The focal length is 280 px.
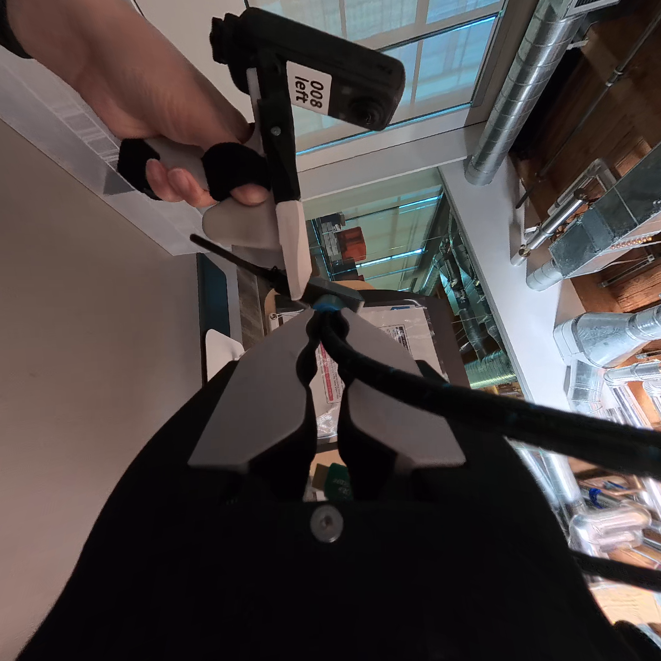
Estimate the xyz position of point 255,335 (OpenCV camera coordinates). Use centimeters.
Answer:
(-75.1, 5.0, 279.4)

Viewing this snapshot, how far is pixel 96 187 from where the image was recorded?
0.33m

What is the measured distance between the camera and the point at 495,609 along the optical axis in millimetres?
41

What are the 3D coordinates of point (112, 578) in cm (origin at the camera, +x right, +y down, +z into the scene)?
(-3.6, 4.1, 4.6)

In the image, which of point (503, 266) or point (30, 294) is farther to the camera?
point (503, 266)

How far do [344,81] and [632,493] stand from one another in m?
3.95

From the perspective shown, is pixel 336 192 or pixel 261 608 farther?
pixel 336 192

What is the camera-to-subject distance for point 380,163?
324.0 centimetres

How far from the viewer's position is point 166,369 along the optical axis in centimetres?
39.8

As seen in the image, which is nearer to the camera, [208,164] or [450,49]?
[208,164]

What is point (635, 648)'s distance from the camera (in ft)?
3.96

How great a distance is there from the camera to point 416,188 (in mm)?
3470

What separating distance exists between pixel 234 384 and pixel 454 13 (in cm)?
363.0

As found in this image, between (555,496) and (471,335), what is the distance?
7.283 feet

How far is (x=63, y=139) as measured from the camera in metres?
0.28

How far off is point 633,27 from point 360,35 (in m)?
1.94

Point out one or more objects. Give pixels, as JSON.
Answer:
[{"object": "black cable", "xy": [410, 378]}]

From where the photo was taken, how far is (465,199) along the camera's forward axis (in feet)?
10.18
